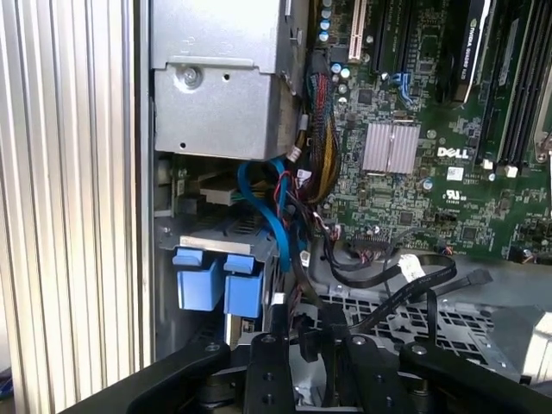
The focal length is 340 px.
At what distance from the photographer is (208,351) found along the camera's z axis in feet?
0.341

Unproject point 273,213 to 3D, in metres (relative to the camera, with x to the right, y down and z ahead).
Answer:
(-0.002, 0.002, 0.250)

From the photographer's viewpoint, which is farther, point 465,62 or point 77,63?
point 465,62

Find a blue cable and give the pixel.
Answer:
[263,208]

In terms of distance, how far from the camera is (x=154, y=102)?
182 mm

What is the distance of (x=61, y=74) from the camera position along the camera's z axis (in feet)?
0.589

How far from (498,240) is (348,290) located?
14.6 cm

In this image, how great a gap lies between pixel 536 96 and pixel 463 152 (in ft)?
0.213

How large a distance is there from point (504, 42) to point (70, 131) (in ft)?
1.028

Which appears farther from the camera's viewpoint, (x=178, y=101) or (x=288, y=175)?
(x=288, y=175)

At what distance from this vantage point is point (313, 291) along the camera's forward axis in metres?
0.230

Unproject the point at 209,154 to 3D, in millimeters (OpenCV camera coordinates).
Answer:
(-36, -30, 184)

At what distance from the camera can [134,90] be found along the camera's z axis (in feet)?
0.577

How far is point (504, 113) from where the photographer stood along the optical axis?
0.864 ft

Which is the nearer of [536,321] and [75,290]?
[75,290]

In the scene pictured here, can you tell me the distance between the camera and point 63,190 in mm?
199

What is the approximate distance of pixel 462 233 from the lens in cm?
31.2

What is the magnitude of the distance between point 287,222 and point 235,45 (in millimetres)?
128
